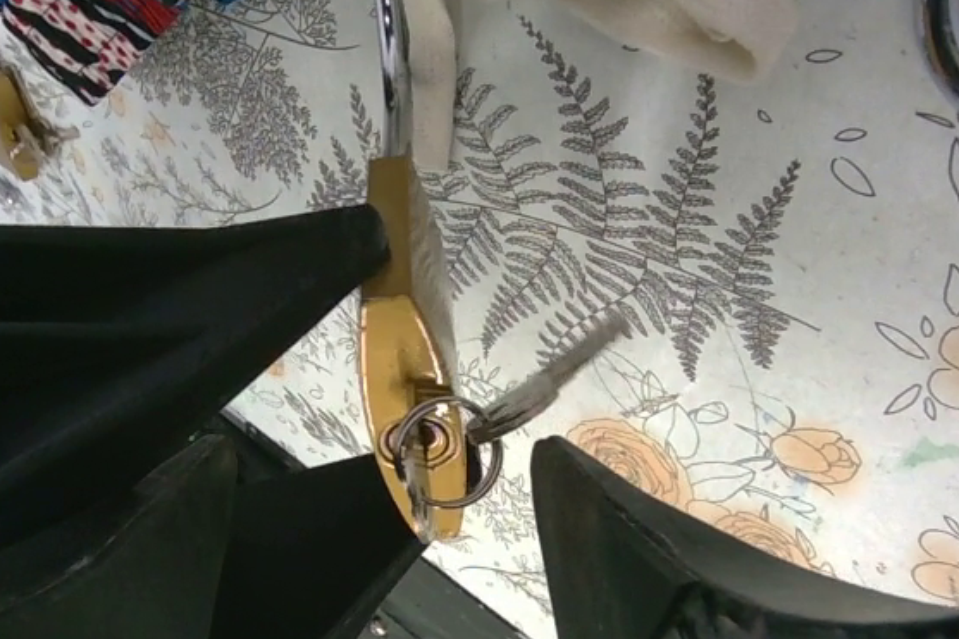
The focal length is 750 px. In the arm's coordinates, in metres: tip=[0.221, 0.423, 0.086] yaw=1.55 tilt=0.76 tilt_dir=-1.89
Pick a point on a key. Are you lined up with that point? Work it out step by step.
Key: at (555, 381)
Going straight down, the gripper lands at: (593, 285)
Offset right in the image: about -0.003 m
Offset up in the image: about -0.032 m
Image right, in the arm's axes = (cos(yaw), sin(yaw)) = (cos(1.55), sin(1.55)) = (0.021, 1.000)
Image up, in the arm's axes = (-sin(yaw), cos(yaw)) = (-1.000, 0.021)
Move = offset right * image right + offset up * image up = -0.003 * (0.021, 1.000) + (-0.032) * (-1.000, 0.021) = (0.032, -0.004) m
Target = tip + move = (0.221, 0.423) + (0.032, -0.004) = (0.253, 0.419) m
Length of the move = sqrt(0.032^2 + (-0.004)^2) = 0.032 m
Lined up (within 0.02 m)? 0.032 >= 0.02, so no
